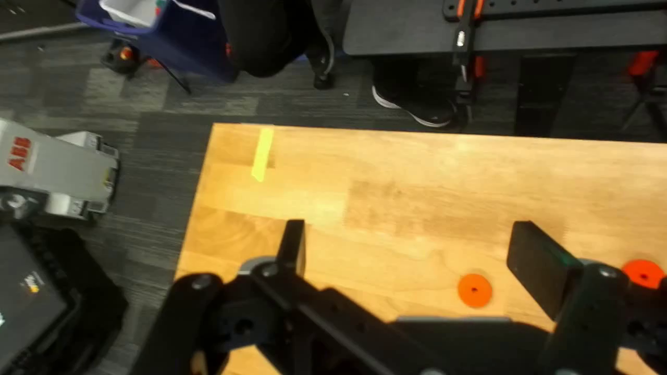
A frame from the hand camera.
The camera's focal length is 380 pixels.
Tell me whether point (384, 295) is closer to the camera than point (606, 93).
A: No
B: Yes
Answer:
B
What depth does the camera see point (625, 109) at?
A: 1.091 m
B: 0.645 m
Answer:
A
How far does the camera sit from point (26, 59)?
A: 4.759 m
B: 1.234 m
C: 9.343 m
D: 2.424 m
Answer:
D
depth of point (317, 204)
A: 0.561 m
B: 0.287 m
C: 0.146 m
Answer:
A
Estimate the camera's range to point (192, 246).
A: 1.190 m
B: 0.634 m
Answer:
B
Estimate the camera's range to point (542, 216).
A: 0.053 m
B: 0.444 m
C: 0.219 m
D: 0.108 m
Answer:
B
